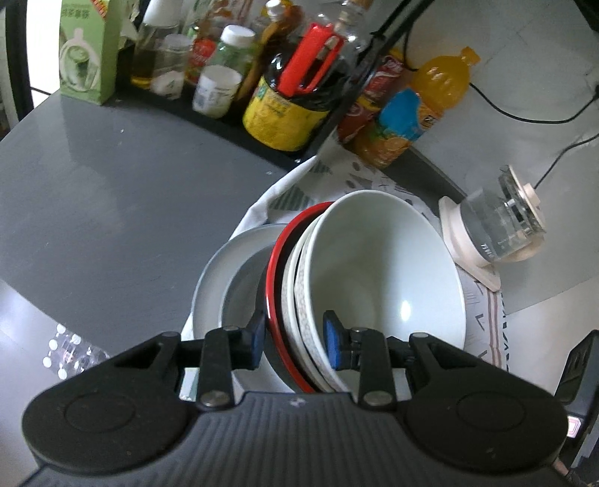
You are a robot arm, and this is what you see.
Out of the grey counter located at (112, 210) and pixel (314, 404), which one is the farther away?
It would be the grey counter located at (112, 210).
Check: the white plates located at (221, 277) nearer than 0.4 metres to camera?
Yep.
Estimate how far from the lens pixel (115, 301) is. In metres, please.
Somewhere near 0.219 metres.
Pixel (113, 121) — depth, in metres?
It's roughly 0.286 metres from the lens.
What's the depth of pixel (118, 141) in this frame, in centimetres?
Close to 28.0 centimetres.
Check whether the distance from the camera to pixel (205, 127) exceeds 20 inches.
Nope.
